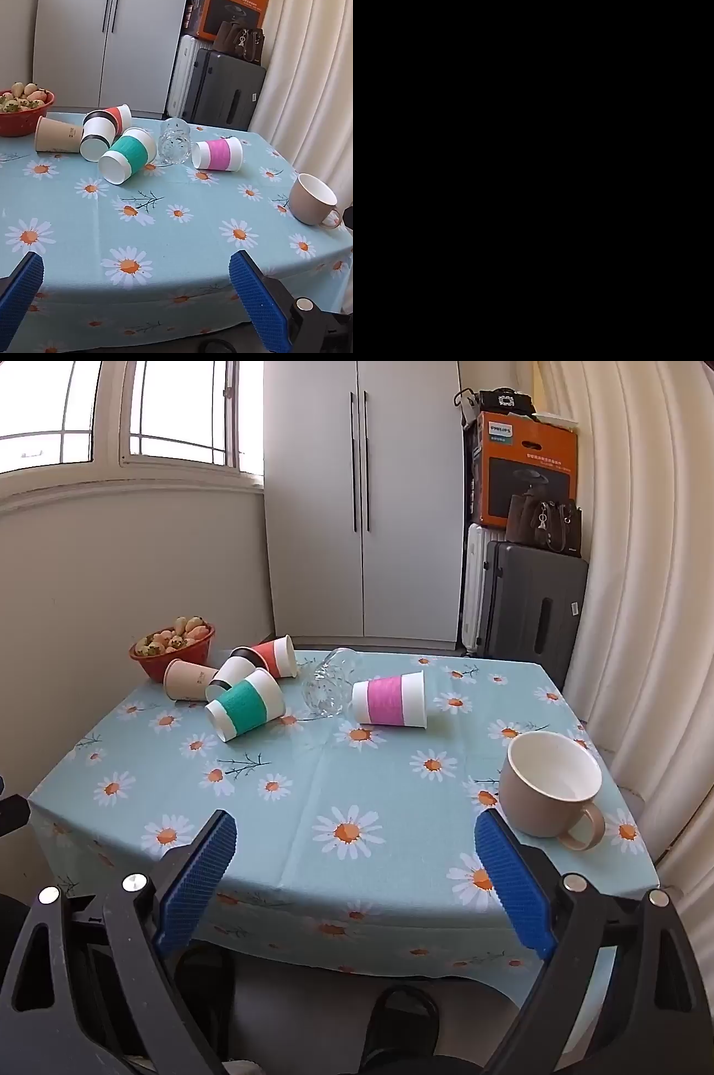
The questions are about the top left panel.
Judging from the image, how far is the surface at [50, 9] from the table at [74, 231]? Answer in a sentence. The straight-line distance between the surface at [50, 9] and the table at [74, 231] is 1633 mm.
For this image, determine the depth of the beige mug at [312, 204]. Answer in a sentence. Looking through the camera, the beige mug at [312, 204] is about 403 mm away.
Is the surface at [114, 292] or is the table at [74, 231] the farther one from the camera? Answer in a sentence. Between the table at [74, 231] and the surface at [114, 292], the one that lies farther from the camera is the table at [74, 231].
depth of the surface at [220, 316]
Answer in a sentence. From the look of it, the surface at [220, 316] is 387 mm from the camera.
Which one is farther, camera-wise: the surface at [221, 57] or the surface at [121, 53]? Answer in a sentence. Looking at the surface at [221, 57] and the surface at [121, 53], the one further back is the surface at [121, 53].
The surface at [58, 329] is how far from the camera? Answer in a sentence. Seen from the camera, the surface at [58, 329] lies at a depth of 278 mm.
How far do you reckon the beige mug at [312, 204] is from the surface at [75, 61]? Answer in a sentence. Taking depth into account, the beige mug at [312, 204] and the surface at [75, 61] are 1641 mm apart.
